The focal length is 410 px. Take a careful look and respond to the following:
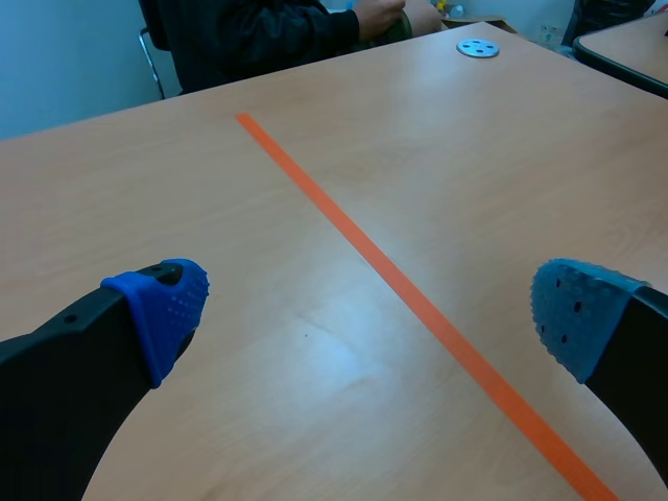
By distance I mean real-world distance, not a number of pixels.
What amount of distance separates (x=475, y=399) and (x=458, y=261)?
13.4 centimetres

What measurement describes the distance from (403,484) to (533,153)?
1.355 feet

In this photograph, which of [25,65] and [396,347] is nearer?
[396,347]

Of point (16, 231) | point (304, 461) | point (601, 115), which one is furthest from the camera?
point (601, 115)

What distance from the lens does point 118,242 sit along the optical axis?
0.392 meters

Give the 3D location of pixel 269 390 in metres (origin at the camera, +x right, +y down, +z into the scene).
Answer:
(-0.050, 0.097, 0.302)

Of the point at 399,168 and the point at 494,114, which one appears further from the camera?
the point at 494,114

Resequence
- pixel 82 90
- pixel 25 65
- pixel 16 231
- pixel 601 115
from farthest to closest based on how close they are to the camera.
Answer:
pixel 82 90
pixel 25 65
pixel 601 115
pixel 16 231

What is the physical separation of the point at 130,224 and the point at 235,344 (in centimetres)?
18.2

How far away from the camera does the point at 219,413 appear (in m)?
0.290

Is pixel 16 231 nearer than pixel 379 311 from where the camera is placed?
No

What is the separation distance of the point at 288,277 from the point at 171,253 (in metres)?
0.115

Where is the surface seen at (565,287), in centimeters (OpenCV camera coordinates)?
(5.0, 0.6, 9.0)

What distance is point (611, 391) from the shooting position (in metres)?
0.082

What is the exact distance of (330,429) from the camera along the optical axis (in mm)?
284

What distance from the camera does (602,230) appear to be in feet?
1.366

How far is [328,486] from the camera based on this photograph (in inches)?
10.27

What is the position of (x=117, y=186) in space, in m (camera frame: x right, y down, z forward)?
(-0.241, -0.080, 0.446)

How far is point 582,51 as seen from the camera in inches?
29.45

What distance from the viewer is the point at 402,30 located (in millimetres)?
870

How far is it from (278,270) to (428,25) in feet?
2.564

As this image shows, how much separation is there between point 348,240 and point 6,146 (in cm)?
43.7

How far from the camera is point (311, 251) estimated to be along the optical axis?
391mm
